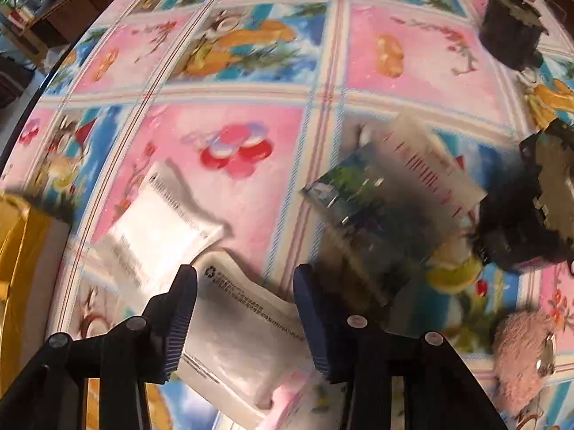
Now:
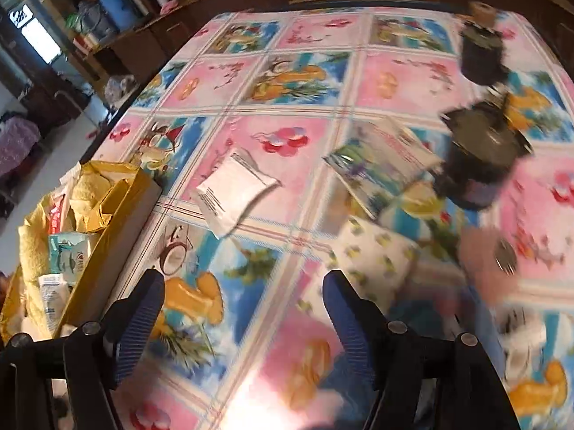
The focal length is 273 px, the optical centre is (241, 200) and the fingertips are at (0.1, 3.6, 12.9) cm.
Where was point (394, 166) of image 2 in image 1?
[422, 213]
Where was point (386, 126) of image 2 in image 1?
[404, 130]
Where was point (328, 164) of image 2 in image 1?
[310, 200]
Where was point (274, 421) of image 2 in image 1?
out of view
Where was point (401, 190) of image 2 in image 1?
[429, 253]
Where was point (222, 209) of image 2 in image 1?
[145, 275]
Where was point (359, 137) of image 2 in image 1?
[361, 151]
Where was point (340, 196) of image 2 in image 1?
[330, 264]
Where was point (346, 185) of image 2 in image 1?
[340, 244]
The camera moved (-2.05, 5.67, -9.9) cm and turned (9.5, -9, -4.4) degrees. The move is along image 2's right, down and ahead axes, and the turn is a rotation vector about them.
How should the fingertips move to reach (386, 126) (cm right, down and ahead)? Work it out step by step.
Same point in image 1: (404, 130)
Lens distortion: significant, but it mostly cancels in the depth
With the camera's turn undone = (404, 130) rotated by (-9.5, 9, 4.4) degrees = (467, 187)
Parallax in x = 467 − 386 = 81 px
Pixels from centre = 467 − 241 = 226 px
Depth = (focal length × move right − pixels from centre × move ahead) ÷ parallax = (273 × (-2.05) − 226 × (-9.9)) ÷ 81 = (-559.65 − (-2237.4)) ÷ 81 = 1677.75 ÷ 81 = 20.7 cm
Right of the camera ≈ 12.7 cm
Down from the camera ≈ -6.5 cm
From the fingertips = (right, down, depth) − fingertips = (12.7, -6.5, 20.7) − (0.1, 3.6, 12.9) = (12.6, -10.1, 7.8) cm
If I closed now, would that point be between the fingertips? no
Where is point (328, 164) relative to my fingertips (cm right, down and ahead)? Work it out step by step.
Same point in image 1: (310, 200)
Lens distortion: small
With the camera's turn undone = (310, 200) rotated by (-9.5, 9, 4.4) degrees = (357, 254)
Parallax in y = 254 − 164 = 90 px
Pixels from centre = 254 − 200 = 54 px
Depth = (focal length × move down − pixels from centre × move ahead) ÷ parallax = (273 × 5.67 − 54 × (-9.9)) ÷ 90 = (1547.91 − (-534.6)) ÷ 90 = 2082.51 ÷ 90 = 23.1 cm
Right of the camera ≈ 7.7 cm
Down from the camera ≈ -3.2 cm
From the fingertips = (right, down, depth) − fingertips = (7.7, -3.2, 23.1) − (0.1, 3.6, 12.9) = (7.6, -6.8, 10.2) cm
If I closed now, would that point be between the fingertips? no
